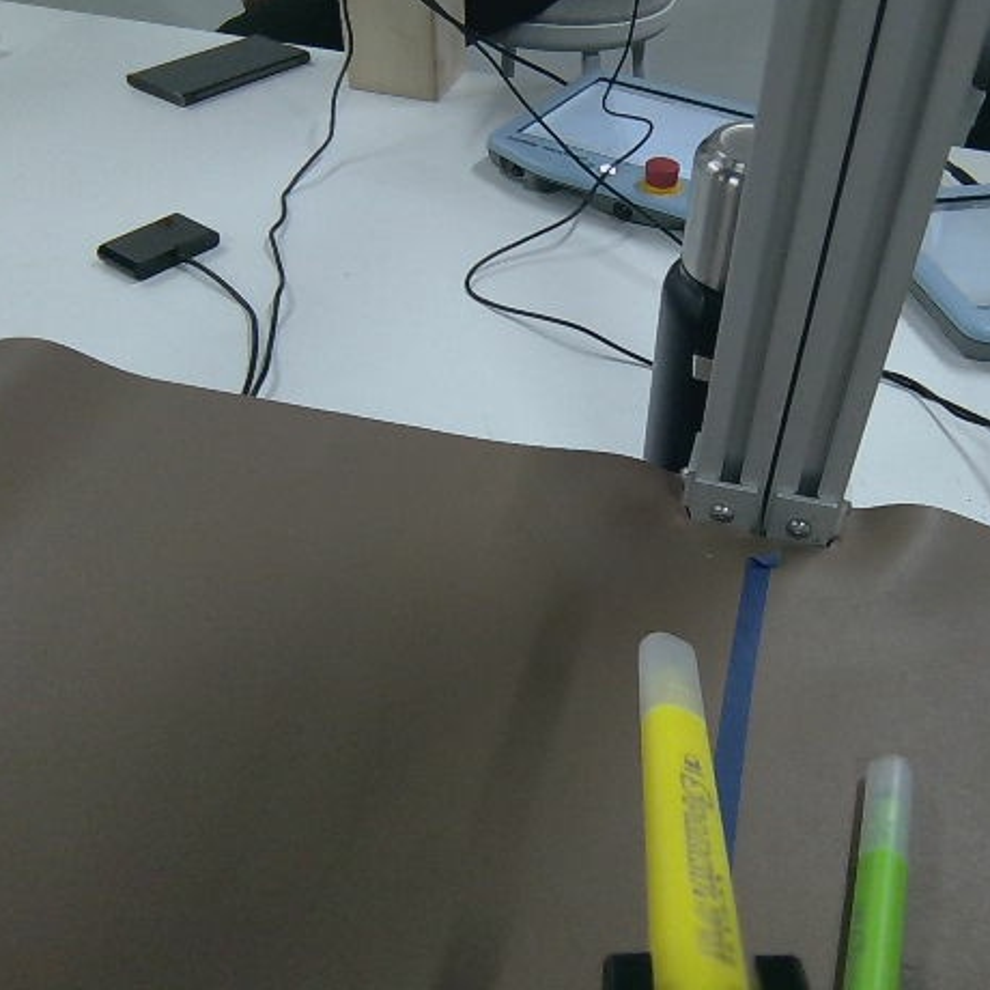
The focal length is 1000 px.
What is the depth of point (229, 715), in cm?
34.0
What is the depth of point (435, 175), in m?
0.871
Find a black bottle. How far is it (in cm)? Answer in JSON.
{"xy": [694, 323], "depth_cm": 42.2}
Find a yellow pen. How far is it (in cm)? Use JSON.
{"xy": [685, 821], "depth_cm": 17.7}
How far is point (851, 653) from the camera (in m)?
0.382
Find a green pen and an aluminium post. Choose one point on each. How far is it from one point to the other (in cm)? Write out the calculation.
Green pen: at (874, 881), depth ≈ 30.6 cm
Aluminium post: at (803, 280), depth ≈ 35.6 cm
Gap in the image plane ≈ 19.4 cm
Depth gap = 35.6 − 30.6 = 5.0 cm
Straight-line distance = √(gap in the image plane² + depth gap²) = √(19.4² + 5.0²) = 20.0 cm
